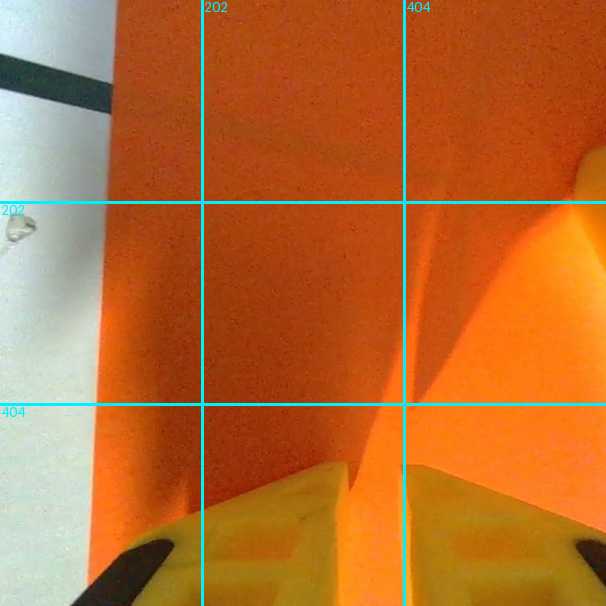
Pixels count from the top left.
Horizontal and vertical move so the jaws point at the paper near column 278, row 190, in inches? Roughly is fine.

1 inch to the left, 2 inches up

